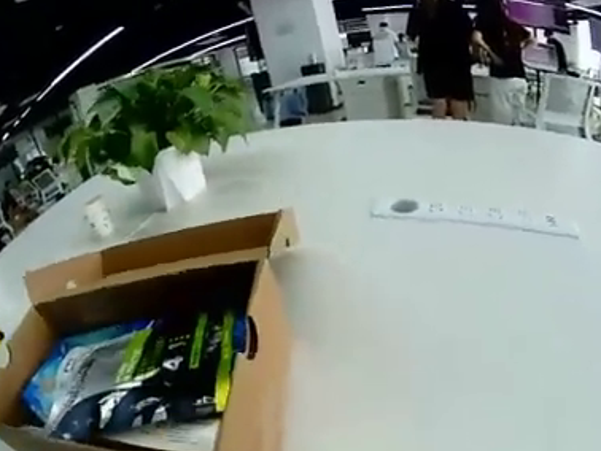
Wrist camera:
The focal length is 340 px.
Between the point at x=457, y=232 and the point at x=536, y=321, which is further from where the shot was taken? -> the point at x=457, y=232
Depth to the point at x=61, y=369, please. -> approx. 0.269 meters
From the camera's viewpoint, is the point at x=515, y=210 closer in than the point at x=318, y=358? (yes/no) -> no
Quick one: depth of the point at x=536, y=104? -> approx. 1.911 meters
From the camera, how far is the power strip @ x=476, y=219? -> approx. 0.399 meters
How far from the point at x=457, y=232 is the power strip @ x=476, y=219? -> approx. 0.045 meters
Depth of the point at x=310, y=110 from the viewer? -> approx. 4.453 meters
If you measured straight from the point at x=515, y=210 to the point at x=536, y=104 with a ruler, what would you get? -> approx. 2.261 meters
